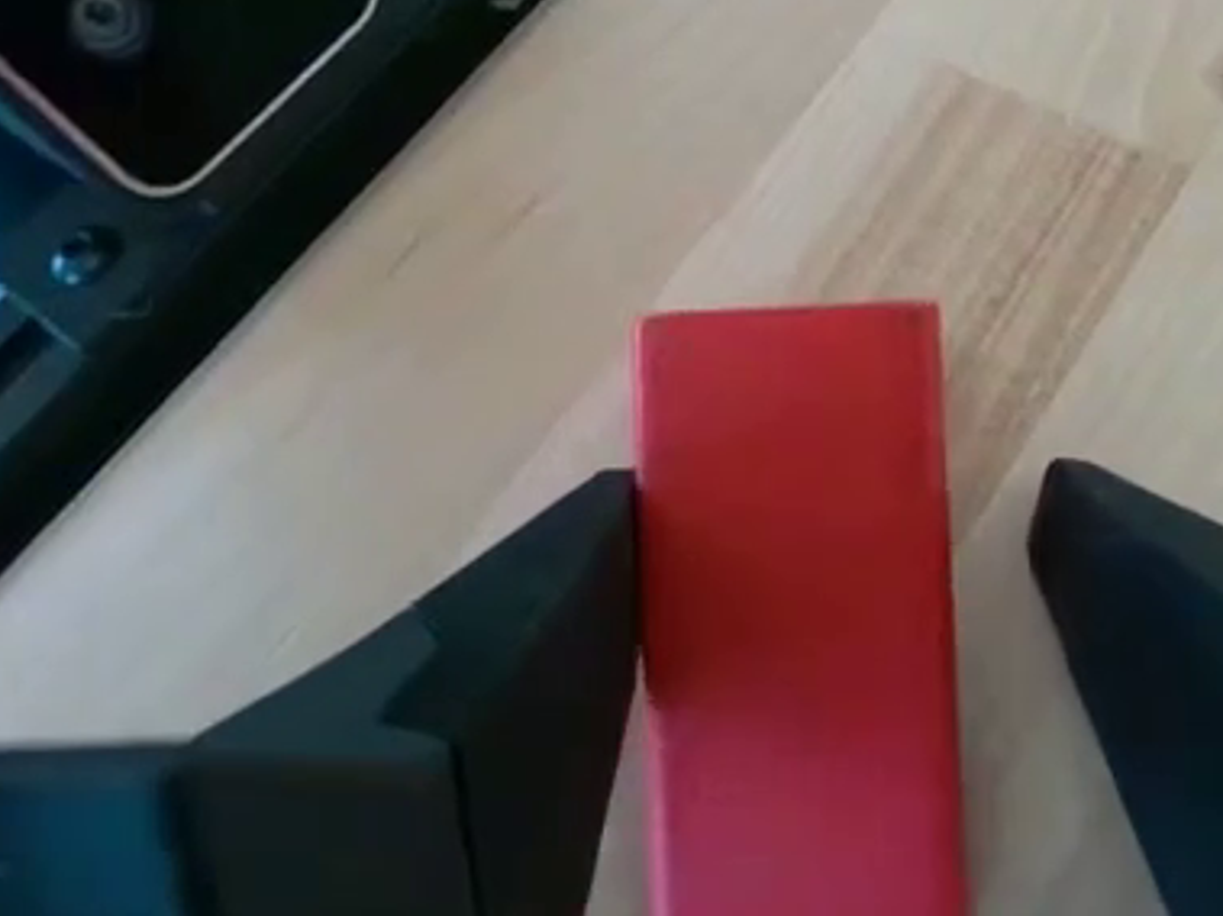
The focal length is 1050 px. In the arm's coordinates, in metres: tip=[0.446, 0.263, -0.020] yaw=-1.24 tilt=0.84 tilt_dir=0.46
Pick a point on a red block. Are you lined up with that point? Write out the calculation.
Red block: pixel (798, 588)
Spot straight below the gripper: (871, 520)
Gap right in the picture ≈ -0.007 m
Gap up in the picture ≈ -0.010 m
Picture right, in the arm's axes = (cos(yaw), sin(yaw)) = (cos(-1.24), sin(-1.24)) = (0.325, -0.946)
Picture up, in the arm's axes = (-sin(yaw), cos(yaw)) = (0.946, 0.325)
Move = gap right × picture right + gap up × picture up = -0.007 × (0.325, -0.946) + (-0.010) × (0.946, 0.325) = (-0.012, 0.003) m
Goal = tip + move = (0.446, 0.263) + (-0.012, 0.003) = (0.434, 0.266) m
Length of the move = √((-0.012)² + 0.003²) = 0.012 m
Lined up (within 0.02 m)? 0.012 < 0.02, so yes
